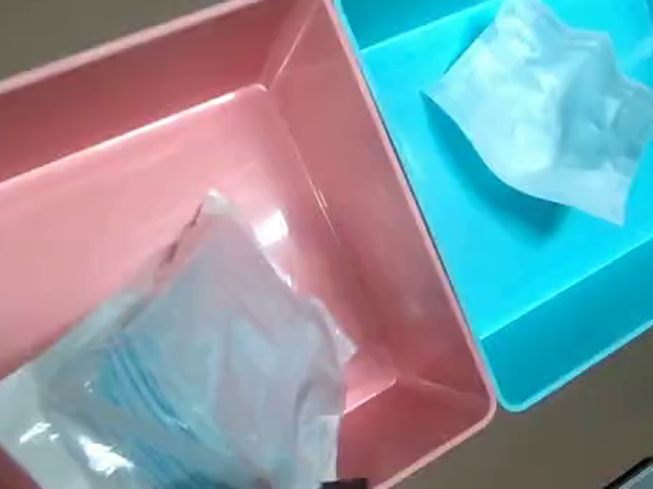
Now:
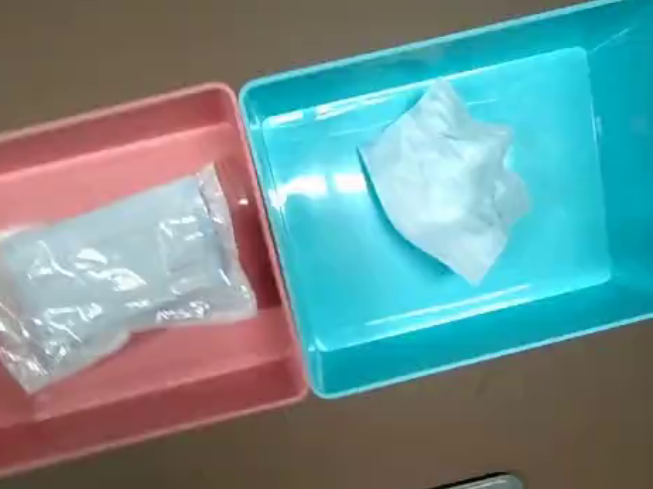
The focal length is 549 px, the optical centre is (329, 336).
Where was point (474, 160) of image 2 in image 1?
[557, 87]
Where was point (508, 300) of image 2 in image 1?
[616, 250]
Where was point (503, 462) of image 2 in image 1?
[652, 447]
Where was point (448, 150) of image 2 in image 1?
[530, 79]
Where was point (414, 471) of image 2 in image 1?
[565, 487]
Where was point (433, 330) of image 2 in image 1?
[553, 304]
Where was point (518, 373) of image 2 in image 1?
[642, 335]
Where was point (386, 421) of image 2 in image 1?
[523, 435]
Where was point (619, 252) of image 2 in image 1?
out of view
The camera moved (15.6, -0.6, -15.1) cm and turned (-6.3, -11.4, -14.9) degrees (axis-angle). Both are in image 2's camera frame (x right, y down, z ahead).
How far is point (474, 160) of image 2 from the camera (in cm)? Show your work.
Match in image 1: (557, 87)
Lens distortion: small
Without the rotation = (557, 87) rotated by (6.3, 11.4, 14.9) degrees = (796, 69)
Shift in x = 796 - 474 = 322 px
Pixels from centre = 796 - 329 = 467 px
Depth = (focal length * move right - pixels from centre * move ahead) / shift = (549 * 15.6 - 467 * (-15.1)) / 322 = (8564.4 - (-7051.7)) / 322 = 15616.1 / 322 = 48.5 cm
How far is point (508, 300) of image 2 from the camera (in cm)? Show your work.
Match in image 1: (616, 250)
Lens distortion: small
Without the rotation = (616, 250) rotated by (6.3, 11.4, 14.9) degrees = (804, 276)
Shift in x = 804 - 508 = 296 px
Pixels from centre = 804 - 329 = 475 px
Depth = (focal length * move right - pixels from centre * move ahead) / shift = (549 * 15.6 - 475 * (-15.1)) / 296 = (8564.4 - (-7172.5)) / 296 = 15736.9 / 296 = 53.2 cm
